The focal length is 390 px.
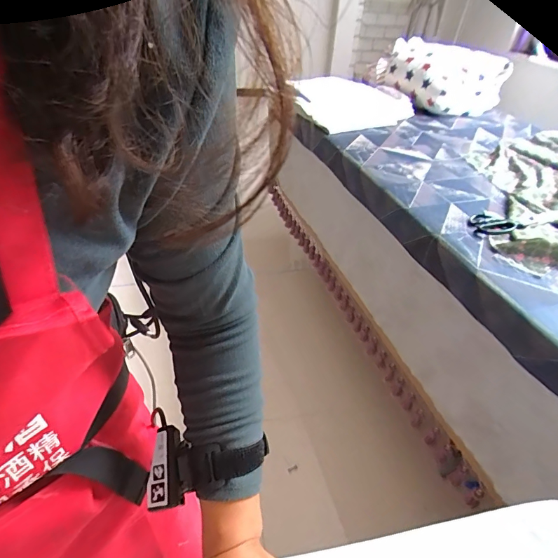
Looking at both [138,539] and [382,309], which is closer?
[138,539]

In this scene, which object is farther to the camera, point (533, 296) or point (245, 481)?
point (533, 296)

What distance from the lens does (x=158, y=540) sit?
48.4cm

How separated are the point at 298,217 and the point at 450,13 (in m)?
1.41

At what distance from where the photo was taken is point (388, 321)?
1.13 meters

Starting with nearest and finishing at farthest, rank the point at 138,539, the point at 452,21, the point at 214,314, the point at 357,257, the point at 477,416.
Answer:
the point at 214,314 < the point at 138,539 < the point at 477,416 < the point at 357,257 < the point at 452,21

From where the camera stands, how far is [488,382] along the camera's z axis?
0.80 meters

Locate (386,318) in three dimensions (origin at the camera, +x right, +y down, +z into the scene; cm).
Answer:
(31.7, 11.7, 114.4)

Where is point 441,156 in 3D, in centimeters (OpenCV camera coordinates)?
(52.4, -39.3, 124.7)

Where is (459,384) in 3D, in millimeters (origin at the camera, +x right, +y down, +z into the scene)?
(405, 237, 872)

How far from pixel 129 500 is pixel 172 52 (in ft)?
1.29

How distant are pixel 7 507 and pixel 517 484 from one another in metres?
0.83

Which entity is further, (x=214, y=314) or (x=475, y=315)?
(x=475, y=315)

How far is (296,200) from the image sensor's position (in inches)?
66.51

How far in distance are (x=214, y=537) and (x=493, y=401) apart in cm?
68.3

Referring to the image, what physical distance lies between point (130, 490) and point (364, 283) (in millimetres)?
1000

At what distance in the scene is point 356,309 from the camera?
1.33 metres

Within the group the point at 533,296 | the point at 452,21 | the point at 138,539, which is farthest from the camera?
the point at 452,21

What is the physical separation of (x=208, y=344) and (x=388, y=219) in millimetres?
855

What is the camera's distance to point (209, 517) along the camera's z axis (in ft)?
1.07

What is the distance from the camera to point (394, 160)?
1.25 m

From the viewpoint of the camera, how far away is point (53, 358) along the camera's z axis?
184mm

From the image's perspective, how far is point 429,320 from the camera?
0.95 m
